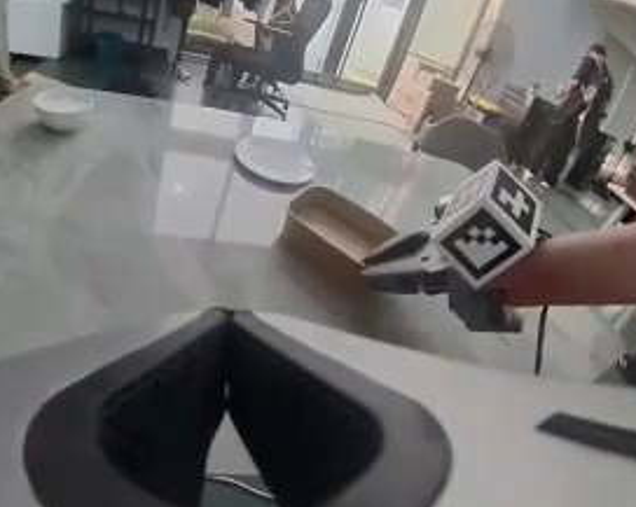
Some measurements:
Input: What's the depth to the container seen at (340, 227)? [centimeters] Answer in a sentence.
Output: From the viewpoint of this photo, the container seen at (340, 227) is 54.0 cm away.
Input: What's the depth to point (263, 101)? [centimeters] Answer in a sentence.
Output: From the viewpoint of this photo, point (263, 101) is 255.7 cm away.
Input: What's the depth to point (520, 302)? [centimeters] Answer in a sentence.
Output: From the viewpoint of this photo, point (520, 302) is 35.3 cm away.
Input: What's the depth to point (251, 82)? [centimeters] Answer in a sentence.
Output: From the viewpoint of this photo, point (251, 82) is 273.5 cm away.
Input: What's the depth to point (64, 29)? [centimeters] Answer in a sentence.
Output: From the viewpoint of this photo, point (64, 29) is 194.4 cm away.
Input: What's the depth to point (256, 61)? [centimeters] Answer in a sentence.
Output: From the viewpoint of this photo, point (256, 61) is 228.5 cm away.
